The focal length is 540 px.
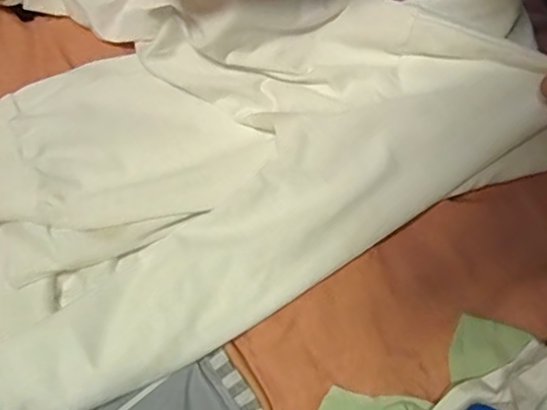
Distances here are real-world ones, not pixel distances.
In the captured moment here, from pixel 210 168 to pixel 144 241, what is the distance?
8.7 cm

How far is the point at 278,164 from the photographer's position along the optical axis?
501 mm

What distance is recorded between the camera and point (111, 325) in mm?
477

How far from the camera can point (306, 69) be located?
1.763 feet

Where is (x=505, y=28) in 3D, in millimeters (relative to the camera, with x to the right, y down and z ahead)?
(243, -186, 520)

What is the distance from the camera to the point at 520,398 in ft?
1.229

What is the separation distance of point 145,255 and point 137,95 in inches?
6.33

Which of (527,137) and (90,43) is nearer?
(527,137)

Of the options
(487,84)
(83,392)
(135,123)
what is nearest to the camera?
(83,392)

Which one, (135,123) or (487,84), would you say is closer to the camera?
(487,84)

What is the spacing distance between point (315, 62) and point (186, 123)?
0.464 feet

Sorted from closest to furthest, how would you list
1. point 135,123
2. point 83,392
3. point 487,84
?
point 83,392 → point 487,84 → point 135,123

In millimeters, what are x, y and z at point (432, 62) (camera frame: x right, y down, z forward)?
(162, -145, 521)

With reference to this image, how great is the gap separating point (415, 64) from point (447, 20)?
0.178 ft

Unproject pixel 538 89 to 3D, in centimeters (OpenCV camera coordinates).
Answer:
(26.4, -11.5, 49.3)

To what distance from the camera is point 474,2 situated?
514 millimetres

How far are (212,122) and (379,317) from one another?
250 millimetres

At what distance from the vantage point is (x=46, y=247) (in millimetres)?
523

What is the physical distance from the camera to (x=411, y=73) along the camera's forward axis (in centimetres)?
52.0

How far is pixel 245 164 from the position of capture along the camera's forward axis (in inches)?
20.63

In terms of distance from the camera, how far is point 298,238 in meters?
0.486

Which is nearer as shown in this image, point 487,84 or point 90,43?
point 487,84

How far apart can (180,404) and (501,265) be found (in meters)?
0.302
